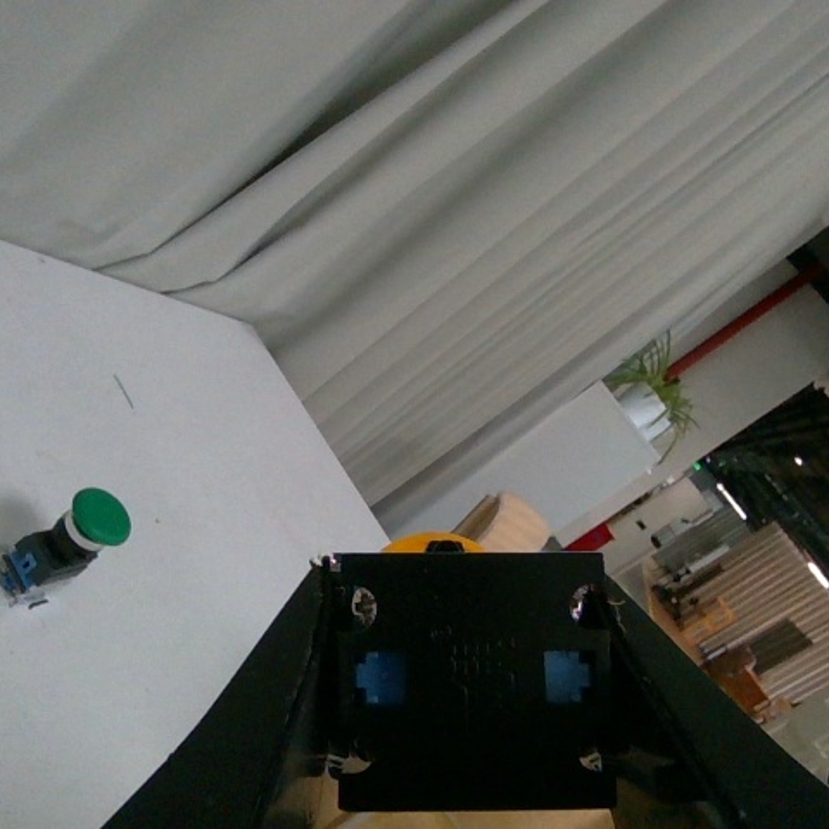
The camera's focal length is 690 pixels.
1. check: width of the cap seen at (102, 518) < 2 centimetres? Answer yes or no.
No
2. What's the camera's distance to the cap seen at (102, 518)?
38.9 centimetres
